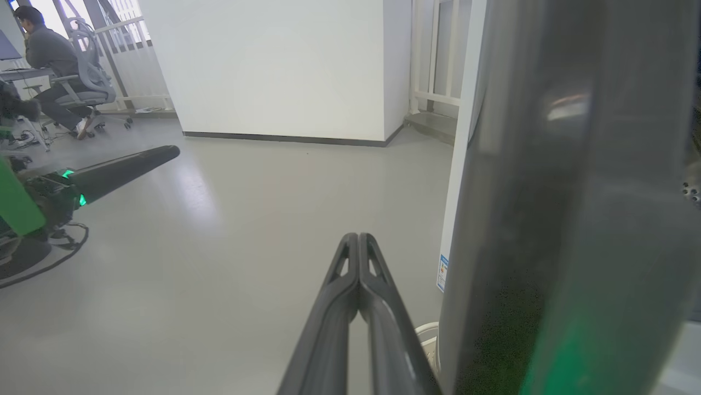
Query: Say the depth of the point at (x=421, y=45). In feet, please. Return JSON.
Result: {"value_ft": 5.1}
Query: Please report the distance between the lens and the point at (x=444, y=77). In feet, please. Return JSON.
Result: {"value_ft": 5.4}
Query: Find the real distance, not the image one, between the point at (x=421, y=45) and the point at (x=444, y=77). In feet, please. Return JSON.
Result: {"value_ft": 0.8}
